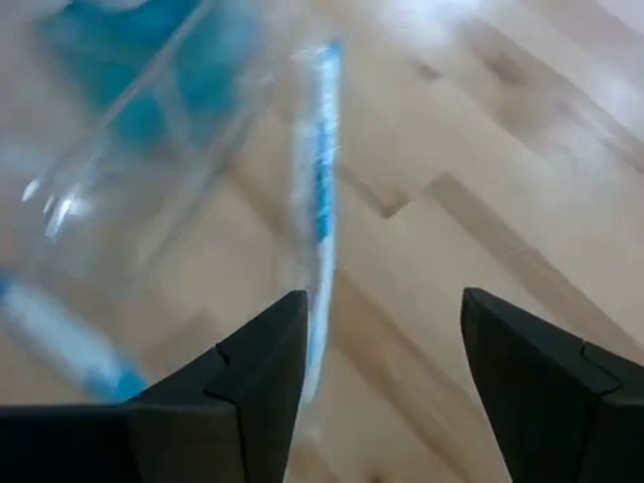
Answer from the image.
Operator: Horizontally speaking, is the wrapped blue-and-white toothbrush @ (318, 201) right of the tool tip? True or false?
Robot: false
Operator: Estimate how much forward motion is left before the fingertips draw level with the wrapped blue-and-white toothbrush @ (318, 201).
Robot: Roughly 10 centimetres ahead of the tips.
